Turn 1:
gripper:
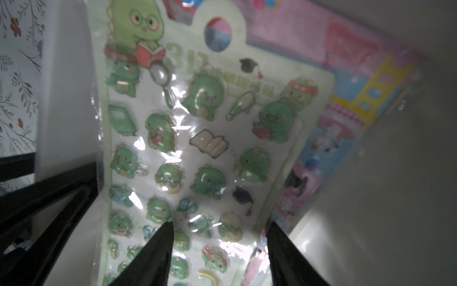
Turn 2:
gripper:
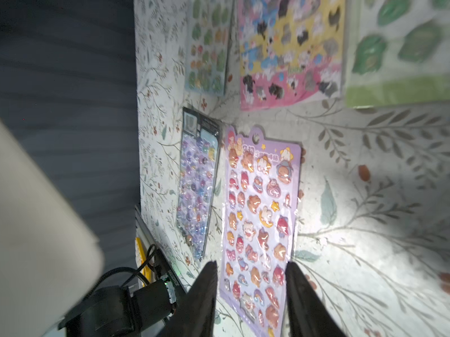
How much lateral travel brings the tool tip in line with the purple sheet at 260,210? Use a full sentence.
The TCP must translate sideways to align with the purple sheet at 260,210, by 0.006 m to the right.
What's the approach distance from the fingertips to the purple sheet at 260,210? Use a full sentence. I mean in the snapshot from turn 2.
Looking down the gripper's axis, the fingertips are behind the purple sheet at 260,210 by 0.081 m.
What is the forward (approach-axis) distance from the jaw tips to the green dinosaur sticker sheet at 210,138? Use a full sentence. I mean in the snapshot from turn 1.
Along where the gripper points, the separation between its tips and the green dinosaur sticker sheet at 210,138 is 0.006 m.
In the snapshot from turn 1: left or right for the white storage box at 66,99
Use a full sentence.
The white storage box at 66,99 lies to the gripper's left.
